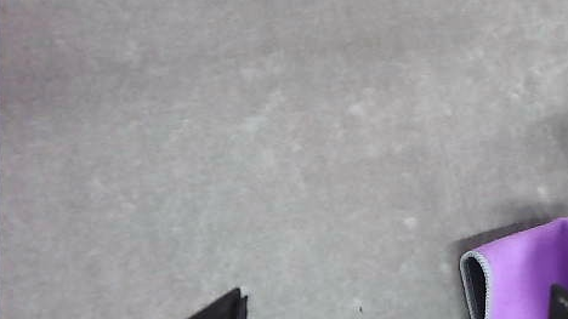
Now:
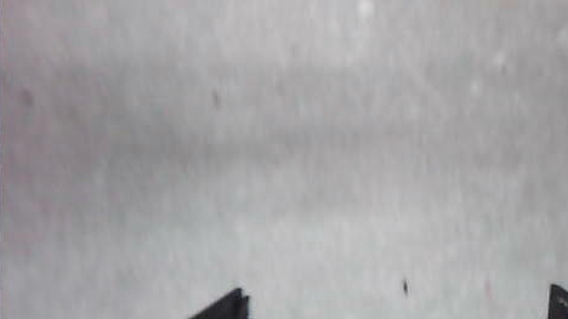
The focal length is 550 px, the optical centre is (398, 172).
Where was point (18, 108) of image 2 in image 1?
out of view
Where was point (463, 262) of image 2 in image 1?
out of view
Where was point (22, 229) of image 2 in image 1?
out of view
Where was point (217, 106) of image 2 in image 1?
out of view
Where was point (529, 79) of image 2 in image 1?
[382, 310]
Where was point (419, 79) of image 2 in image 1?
out of view
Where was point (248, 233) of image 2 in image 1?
out of view
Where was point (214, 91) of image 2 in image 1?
out of view
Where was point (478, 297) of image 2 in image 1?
out of view
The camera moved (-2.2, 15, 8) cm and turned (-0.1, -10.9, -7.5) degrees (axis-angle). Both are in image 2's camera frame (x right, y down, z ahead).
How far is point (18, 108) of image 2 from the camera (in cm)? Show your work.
Same point in image 1: out of view, so can't triangulate
Depth ≈ 22.8 cm
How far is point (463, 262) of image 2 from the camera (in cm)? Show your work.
Same point in image 1: out of view, so can't triangulate
Depth ≈ 28.0 cm
